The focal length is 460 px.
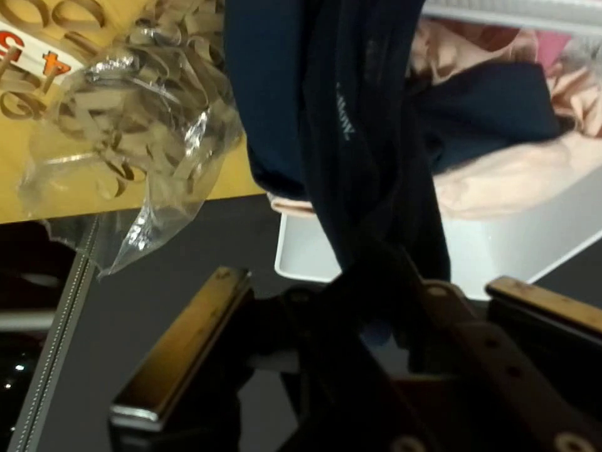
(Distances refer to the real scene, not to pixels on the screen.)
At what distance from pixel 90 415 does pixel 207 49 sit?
1.791ft

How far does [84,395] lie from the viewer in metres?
0.665

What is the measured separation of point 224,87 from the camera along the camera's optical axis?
1.214 ft

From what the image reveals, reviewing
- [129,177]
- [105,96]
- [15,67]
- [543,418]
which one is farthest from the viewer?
[15,67]

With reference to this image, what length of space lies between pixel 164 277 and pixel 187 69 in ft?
1.473

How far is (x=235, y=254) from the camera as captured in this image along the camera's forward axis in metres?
0.714

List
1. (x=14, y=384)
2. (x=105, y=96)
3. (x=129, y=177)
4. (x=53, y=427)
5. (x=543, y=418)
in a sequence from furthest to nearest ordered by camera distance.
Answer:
(x=14, y=384)
(x=53, y=427)
(x=129, y=177)
(x=105, y=96)
(x=543, y=418)

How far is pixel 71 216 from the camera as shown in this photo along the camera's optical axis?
38.5cm

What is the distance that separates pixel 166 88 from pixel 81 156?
0.298ft

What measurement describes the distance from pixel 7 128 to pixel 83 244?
34.8 centimetres

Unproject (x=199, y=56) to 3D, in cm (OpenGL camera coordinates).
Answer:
(-7.8, 13.0, -35.5)

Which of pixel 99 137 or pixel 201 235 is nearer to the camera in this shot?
pixel 99 137

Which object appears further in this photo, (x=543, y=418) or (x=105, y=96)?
(x=105, y=96)

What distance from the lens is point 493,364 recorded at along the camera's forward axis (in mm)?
90

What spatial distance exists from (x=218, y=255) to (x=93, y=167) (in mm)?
354

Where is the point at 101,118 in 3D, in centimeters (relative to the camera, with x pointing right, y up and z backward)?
(-14.8, 8.0, -34.0)

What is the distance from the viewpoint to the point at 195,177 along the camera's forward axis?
0.389m

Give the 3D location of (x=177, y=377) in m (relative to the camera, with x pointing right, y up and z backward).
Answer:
(-0.025, -0.031, -0.094)

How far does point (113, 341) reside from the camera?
2.289 ft

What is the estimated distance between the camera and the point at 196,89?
1.168 feet

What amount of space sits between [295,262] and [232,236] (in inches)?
7.28

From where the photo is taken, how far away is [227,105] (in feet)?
1.250

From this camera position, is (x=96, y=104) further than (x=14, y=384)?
No
